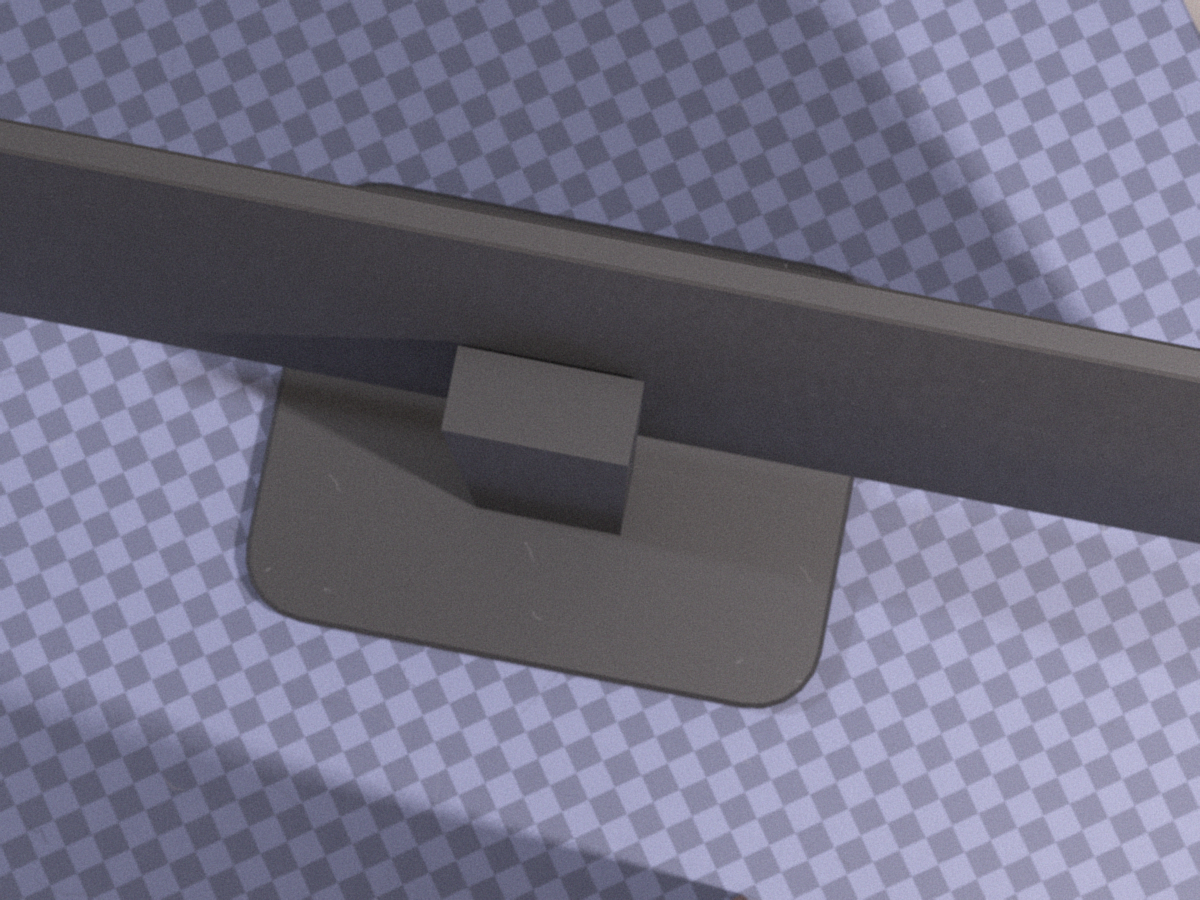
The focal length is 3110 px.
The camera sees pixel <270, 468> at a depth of 1.171 m.
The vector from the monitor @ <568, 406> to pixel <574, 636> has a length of 0.276 m.
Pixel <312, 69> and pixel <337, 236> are 0.456 m apart.
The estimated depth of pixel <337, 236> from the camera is 0.753 m.
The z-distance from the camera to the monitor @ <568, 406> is 0.902 m.
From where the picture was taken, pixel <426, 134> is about 1.194 m away.
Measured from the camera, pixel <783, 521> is 1.169 m away.
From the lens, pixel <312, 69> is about 1.197 m away.
